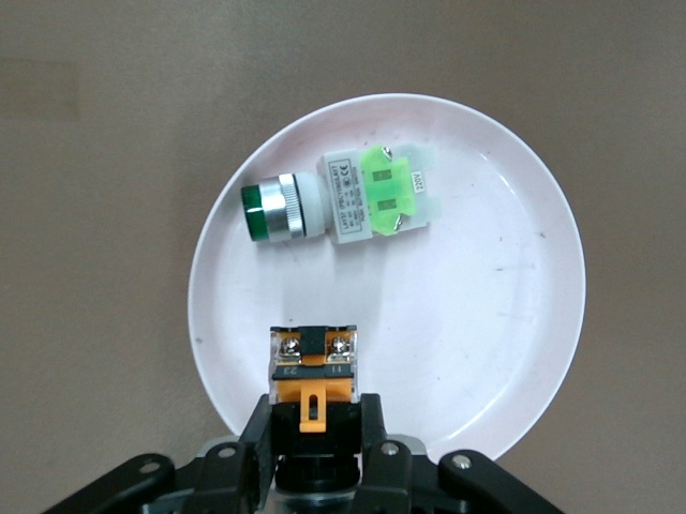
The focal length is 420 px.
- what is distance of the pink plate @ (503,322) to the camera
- 21.5 centimeters
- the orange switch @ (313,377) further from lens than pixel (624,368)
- nope
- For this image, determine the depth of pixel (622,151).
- 21.9 centimeters
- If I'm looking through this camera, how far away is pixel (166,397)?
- 19.0 centimeters
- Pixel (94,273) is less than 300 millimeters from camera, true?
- yep
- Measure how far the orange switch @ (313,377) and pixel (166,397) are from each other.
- 9.4 centimeters
